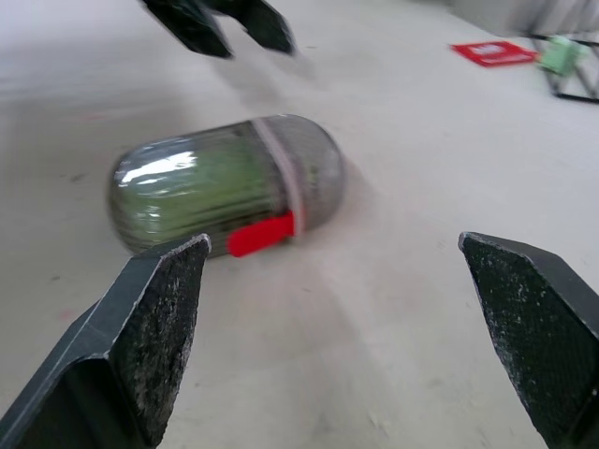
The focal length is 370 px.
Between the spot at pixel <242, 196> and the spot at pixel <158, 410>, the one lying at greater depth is the spot at pixel <242, 196>.
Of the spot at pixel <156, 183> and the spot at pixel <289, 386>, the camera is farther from the spot at pixel <156, 183>.
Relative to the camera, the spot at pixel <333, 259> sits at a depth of 7.1 in.
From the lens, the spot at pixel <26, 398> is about 2.0 in away.
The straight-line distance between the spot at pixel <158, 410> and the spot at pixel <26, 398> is 0.9 in.
